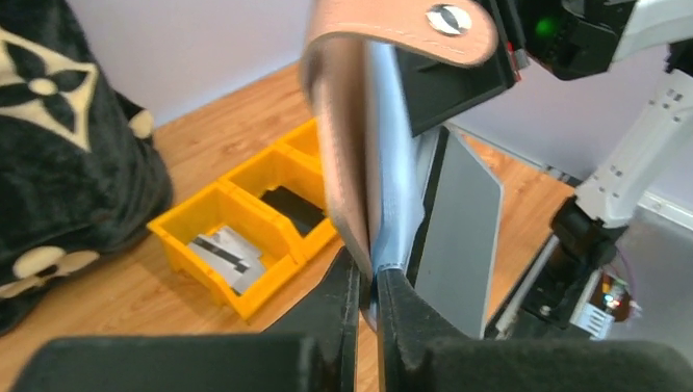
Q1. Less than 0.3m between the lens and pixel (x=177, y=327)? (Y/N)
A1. N

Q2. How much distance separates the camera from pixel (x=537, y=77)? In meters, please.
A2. Maybe 0.861m.

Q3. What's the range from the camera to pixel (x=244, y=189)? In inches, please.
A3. The camera is 28.7in from pixel (x=244, y=189).

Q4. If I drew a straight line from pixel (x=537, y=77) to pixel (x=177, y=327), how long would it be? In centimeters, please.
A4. ~76.6cm

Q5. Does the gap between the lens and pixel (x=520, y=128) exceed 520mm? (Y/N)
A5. Y

